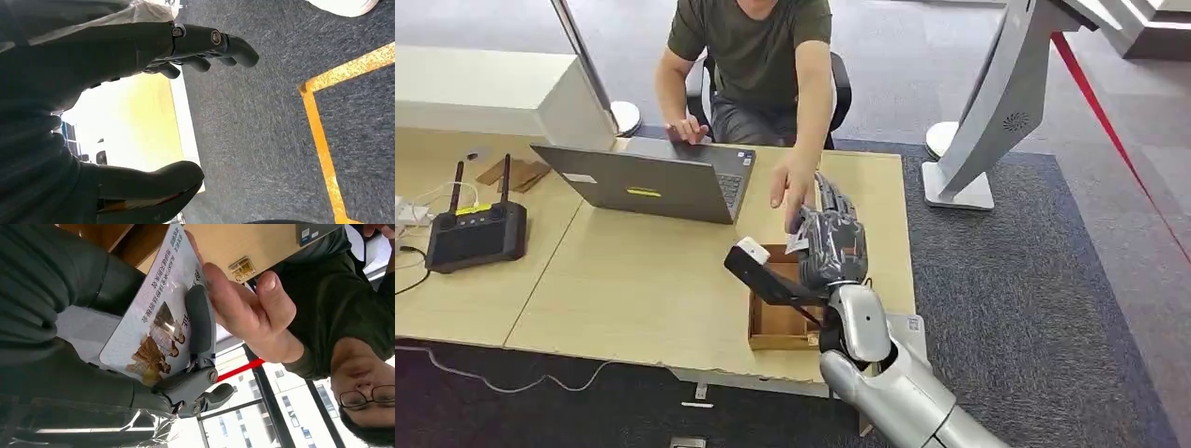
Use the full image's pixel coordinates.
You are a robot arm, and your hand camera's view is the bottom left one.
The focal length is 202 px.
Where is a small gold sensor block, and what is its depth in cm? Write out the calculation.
Position in the image: (241, 268)
Endpoints: (233, 275), (252, 263)
Size in the image = √((252 - 233)² + (275 - 263)²) = 22 px
Physical size ≈ 5.7 cm
Distance from the camera = focal length × physical size / size in the image = 202 × 5.7 / 22 = 52.3 cm
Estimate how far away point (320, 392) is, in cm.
275.9
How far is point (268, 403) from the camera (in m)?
3.022
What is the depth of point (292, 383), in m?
2.978
